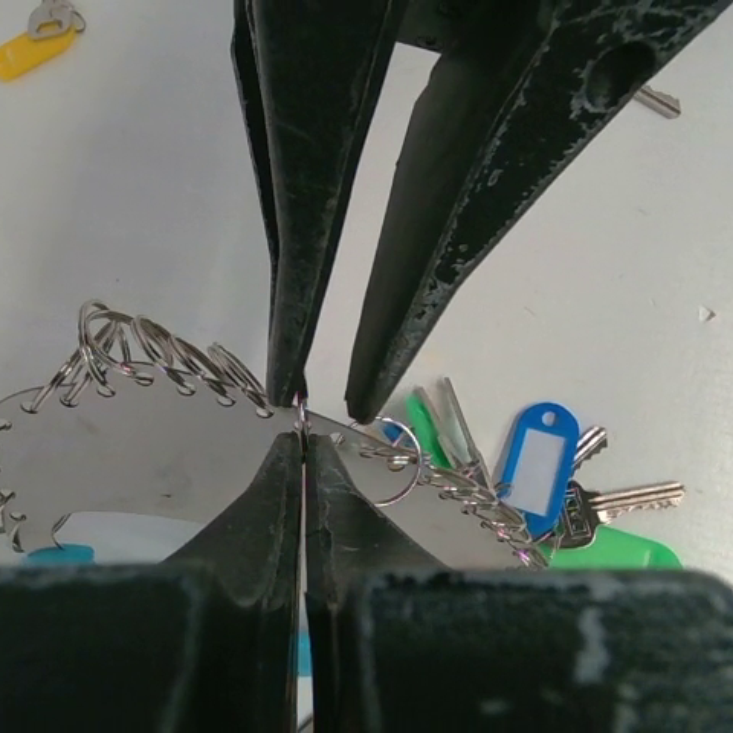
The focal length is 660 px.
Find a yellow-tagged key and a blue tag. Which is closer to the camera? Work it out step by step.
Yellow-tagged key: pixel (23, 54), depth ≈ 32.6 cm
Blue tag: pixel (544, 439), depth ≈ 23.9 cm
Comparison: 23.9 < 32.6
Answer: blue tag
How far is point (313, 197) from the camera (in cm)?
9.7
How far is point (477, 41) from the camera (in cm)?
9.5
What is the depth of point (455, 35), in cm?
10.5
